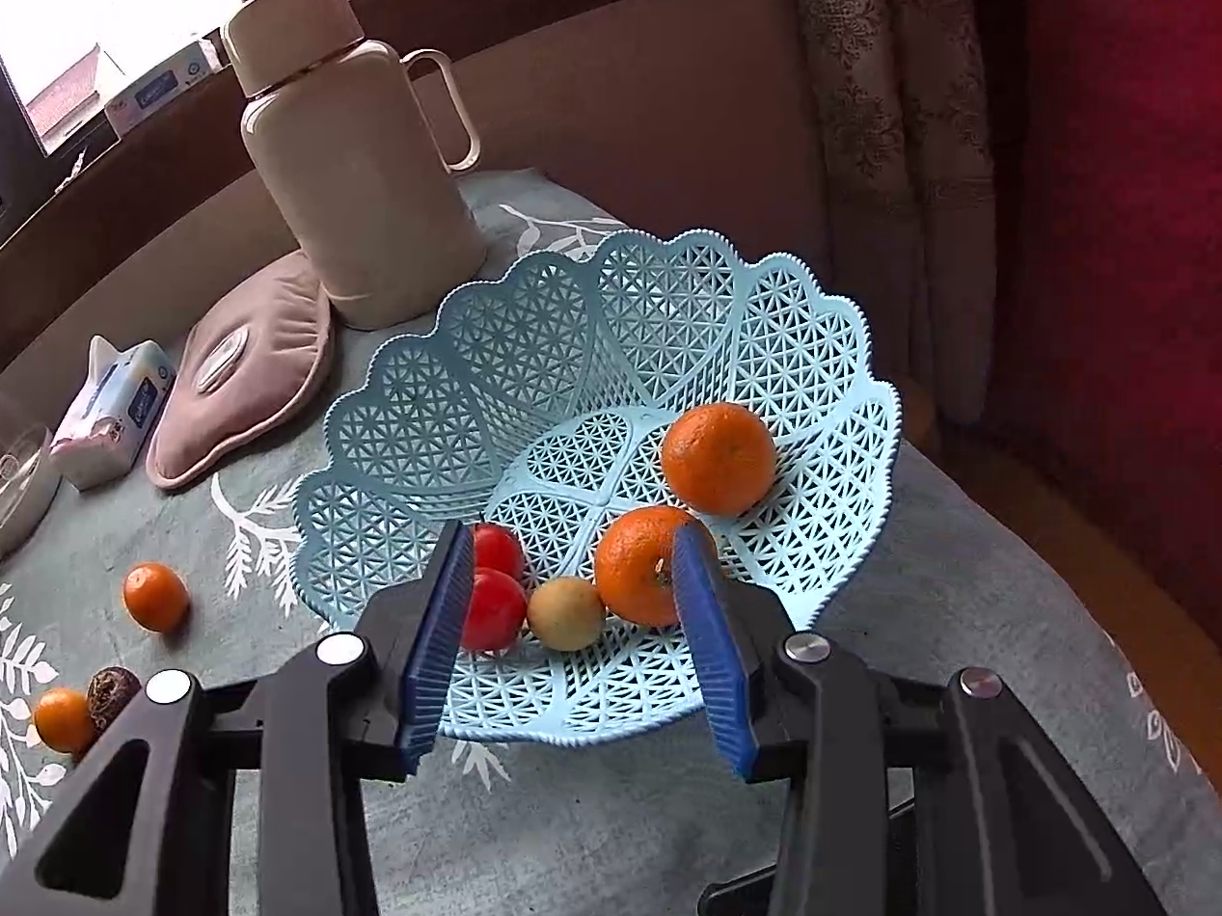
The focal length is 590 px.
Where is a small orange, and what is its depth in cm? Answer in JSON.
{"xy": [717, 450], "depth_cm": 19.2}
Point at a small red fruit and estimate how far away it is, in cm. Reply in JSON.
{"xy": [497, 607], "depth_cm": 18.0}
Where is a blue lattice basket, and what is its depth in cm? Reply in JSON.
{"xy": [529, 416], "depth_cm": 27.7}
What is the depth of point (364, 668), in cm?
7.3
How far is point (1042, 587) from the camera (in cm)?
14.4
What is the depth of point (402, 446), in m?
0.256
